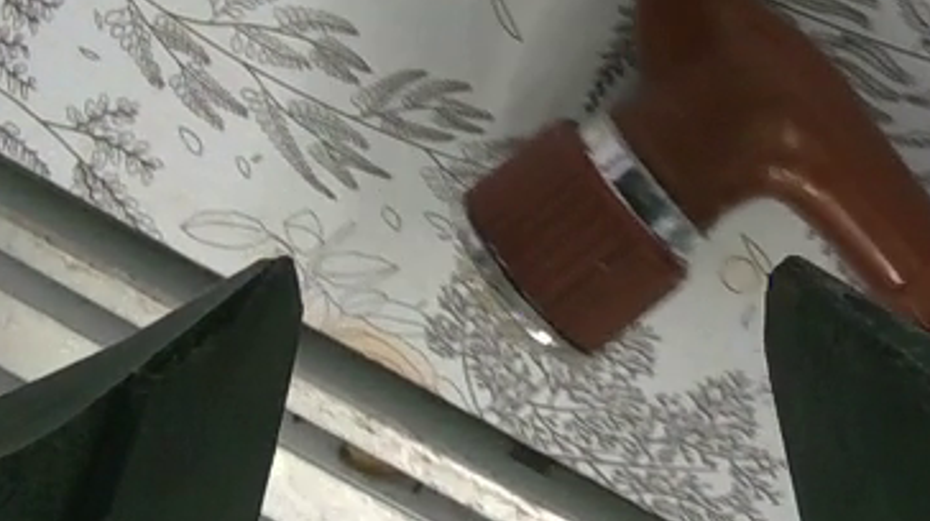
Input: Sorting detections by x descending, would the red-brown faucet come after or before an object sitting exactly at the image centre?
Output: before
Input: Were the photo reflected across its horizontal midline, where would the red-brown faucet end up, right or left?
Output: right
